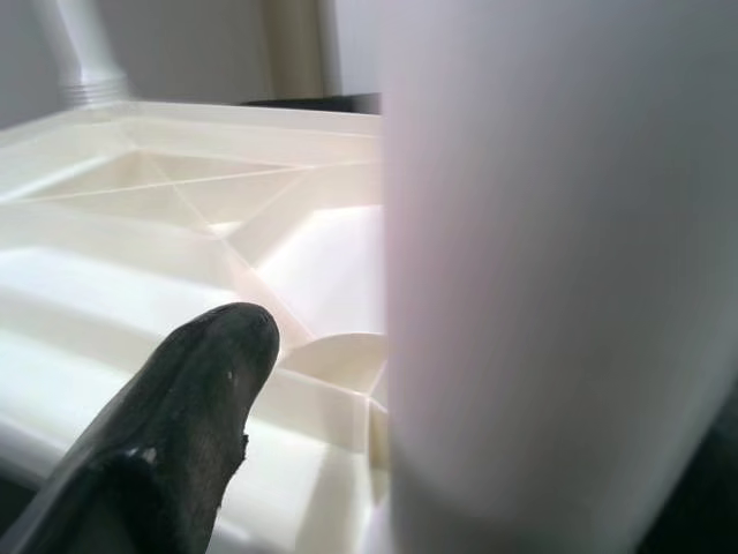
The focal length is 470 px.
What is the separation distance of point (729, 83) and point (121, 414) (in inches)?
2.95

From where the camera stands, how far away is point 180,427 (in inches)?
2.36

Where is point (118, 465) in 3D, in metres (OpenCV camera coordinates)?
(-0.029, 0.023, 0.054)

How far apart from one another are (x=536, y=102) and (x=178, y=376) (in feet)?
0.186

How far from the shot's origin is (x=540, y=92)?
46mm

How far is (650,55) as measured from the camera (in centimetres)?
4.2

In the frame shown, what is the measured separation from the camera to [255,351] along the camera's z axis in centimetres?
8.0

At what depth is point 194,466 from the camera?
6.0 cm

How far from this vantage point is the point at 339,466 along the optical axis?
0.111 meters

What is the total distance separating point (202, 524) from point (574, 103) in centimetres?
6.8

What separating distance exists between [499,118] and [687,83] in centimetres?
1.7

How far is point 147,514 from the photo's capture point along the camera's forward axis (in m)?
0.056

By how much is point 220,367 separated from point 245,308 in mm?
19

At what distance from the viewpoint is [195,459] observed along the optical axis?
2.39 inches

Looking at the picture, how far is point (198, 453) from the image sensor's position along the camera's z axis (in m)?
0.062

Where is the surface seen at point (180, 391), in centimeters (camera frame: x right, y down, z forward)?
(-2.5, 1.6, 6.3)

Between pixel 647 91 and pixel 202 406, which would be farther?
pixel 202 406

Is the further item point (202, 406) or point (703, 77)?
point (202, 406)

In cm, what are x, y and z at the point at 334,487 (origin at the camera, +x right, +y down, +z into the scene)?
(-0.8, 4.9, 10.7)

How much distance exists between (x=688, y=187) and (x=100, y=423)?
0.238 feet
